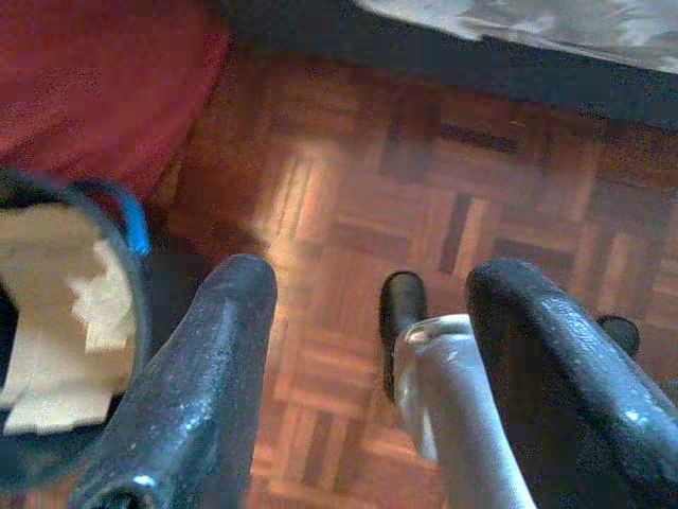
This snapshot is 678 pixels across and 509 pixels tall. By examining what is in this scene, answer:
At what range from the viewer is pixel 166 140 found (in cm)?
60.8

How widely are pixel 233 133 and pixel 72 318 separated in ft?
1.148

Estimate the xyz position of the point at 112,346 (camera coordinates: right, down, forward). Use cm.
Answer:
(-25.7, 10.4, 48.5)

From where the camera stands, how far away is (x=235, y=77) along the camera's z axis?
2.195ft

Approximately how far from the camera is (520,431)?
3.04 inches

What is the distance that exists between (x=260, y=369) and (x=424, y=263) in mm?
596

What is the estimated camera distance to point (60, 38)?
401 millimetres

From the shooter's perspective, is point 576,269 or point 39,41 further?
point 576,269

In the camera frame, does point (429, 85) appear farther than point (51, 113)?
Yes

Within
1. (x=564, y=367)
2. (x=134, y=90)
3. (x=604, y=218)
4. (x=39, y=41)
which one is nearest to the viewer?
(x=564, y=367)

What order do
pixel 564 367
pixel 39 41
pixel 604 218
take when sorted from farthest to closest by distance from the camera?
pixel 604 218 → pixel 39 41 → pixel 564 367

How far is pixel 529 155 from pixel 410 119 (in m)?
0.190

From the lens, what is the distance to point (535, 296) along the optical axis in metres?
0.077

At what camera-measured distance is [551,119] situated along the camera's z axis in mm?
652

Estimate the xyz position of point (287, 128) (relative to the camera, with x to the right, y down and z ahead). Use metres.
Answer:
(-0.081, -0.195, 0.668)

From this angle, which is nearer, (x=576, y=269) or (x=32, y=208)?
(x=32, y=208)

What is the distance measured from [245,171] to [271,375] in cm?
32.1

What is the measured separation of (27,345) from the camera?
0.496 meters

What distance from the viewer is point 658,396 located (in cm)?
5.8

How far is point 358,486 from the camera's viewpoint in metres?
0.663

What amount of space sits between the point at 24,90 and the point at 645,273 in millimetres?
817

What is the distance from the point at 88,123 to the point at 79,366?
27.3cm

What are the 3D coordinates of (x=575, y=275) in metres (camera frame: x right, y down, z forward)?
(0.361, 0.032, 0.651)
